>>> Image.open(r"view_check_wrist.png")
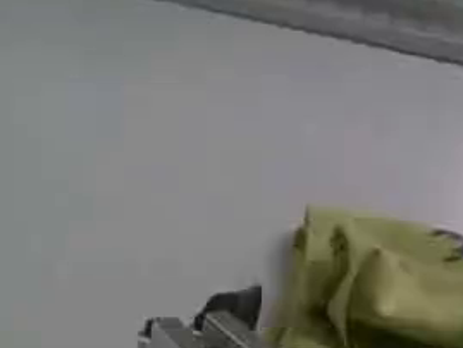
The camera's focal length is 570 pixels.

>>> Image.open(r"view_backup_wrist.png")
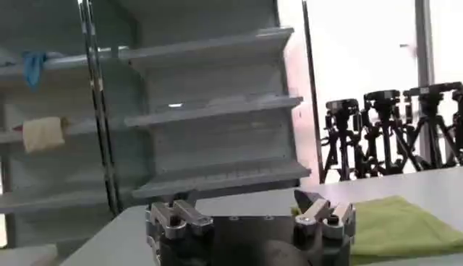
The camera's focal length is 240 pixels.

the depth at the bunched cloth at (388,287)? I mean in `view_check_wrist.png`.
The bunched cloth at (388,287) sits about 0.223 m away.
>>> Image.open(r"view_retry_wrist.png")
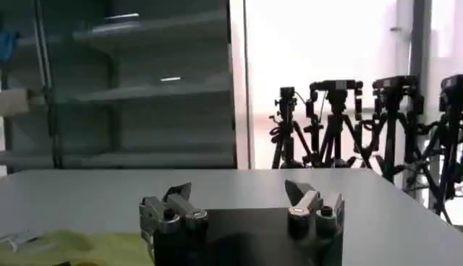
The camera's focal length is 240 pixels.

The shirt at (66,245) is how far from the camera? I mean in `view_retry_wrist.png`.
About 0.360 m.
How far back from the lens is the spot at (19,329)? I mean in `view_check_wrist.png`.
I'd estimate 0.217 m.
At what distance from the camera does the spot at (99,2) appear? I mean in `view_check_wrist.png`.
Its depth is about 0.649 m.
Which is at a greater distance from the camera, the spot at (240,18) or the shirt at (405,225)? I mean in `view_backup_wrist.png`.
The spot at (240,18) is the more distant one.
